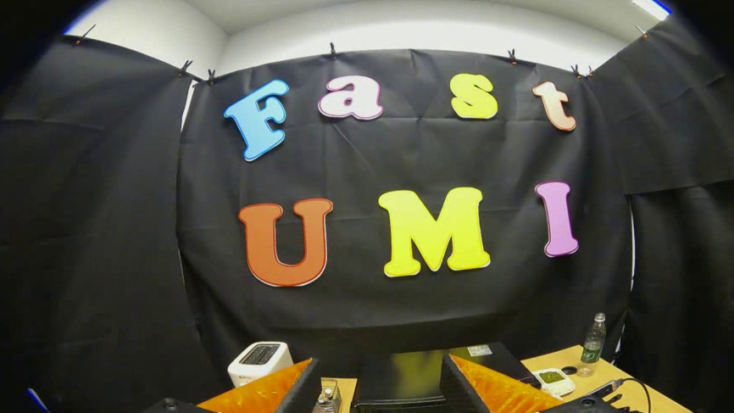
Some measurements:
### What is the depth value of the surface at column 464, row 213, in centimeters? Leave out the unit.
82.2

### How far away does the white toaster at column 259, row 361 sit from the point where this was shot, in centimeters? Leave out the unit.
51.7

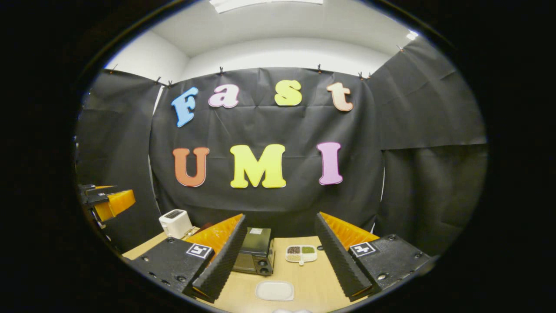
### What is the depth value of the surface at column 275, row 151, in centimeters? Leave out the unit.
87.6

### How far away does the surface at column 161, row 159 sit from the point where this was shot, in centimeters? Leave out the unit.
74.1

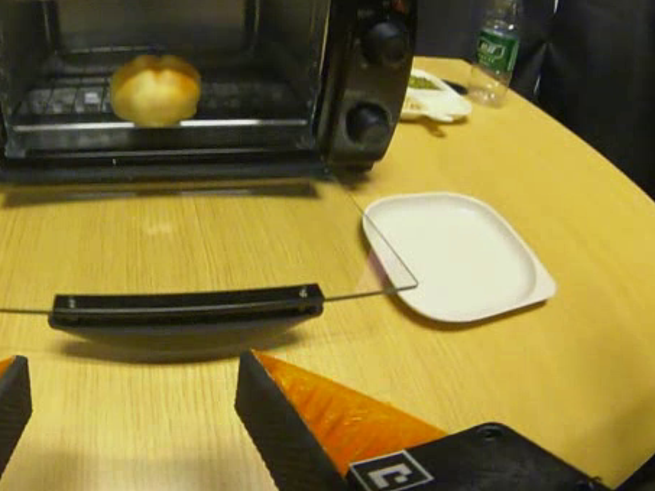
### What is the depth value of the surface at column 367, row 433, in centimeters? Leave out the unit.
11.4

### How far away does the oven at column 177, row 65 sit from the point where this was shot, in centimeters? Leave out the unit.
30.1

